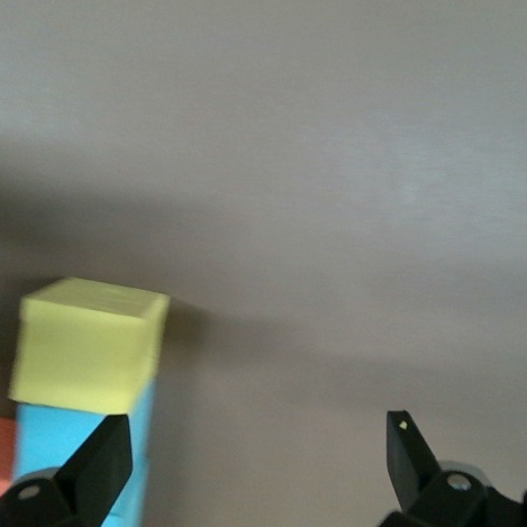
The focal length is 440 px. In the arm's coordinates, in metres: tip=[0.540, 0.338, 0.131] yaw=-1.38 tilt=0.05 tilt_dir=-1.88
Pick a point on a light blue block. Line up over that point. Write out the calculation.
Light blue block: at (51, 432)
Where the gripper would land: (262, 318)
Offset right in the picture ≈ -0.115 m
Offset up in the picture ≈ -0.042 m
Picture right, in the arm's axes = (cos(yaw), sin(yaw)) = (cos(-1.38), sin(-1.38)) = (0.190, -0.982)
Picture up, in the arm's axes = (-sin(yaw), cos(yaw)) = (0.982, 0.190)
Move = offset right × picture right + offset up × picture up = -0.115 × (0.190, -0.982) + (-0.042) × (0.982, 0.190) = (-0.063, 0.105) m
New position = tip + move = (0.540, 0.338) + (-0.063, 0.105) = (0.477, 0.443) m
Length of the move = √((-0.063)² + 0.105²) = 0.122 m
Lined up to begin with (within 0.02 m)? 0.122 ≥ 0.02, so no
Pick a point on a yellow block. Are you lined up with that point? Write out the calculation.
Yellow block: at (90, 335)
Where the gripper would land: (262, 318)
Offset right in the picture ≈ -0.089 m
Offset up in the picture ≈ 0.012 m (as if seen from straight overhead; perspective puts the point's pixel below the landing spot)
Picture right, in the arm's axes = (cos(yaw), sin(yaw)) = (cos(-1.38), sin(-1.38)) = (0.190, -0.982)
Picture up, in the arm's axes = (-sin(yaw), cos(yaw)) = (0.982, 0.190)
Move = offset right × picture right + offset up × picture up = -0.089 × (0.190, -0.982) + 0.012 × (0.982, 0.190) = (-0.005, 0.090) m
New position = tip + move = (0.540, 0.338) + (-0.005, 0.090) = (0.535, 0.428) m
Length of the move = √((-0.005)² + 0.090²) = 0.090 m
Lined up (within 0.02 m)? 0.090 ≥ 0.02, so no
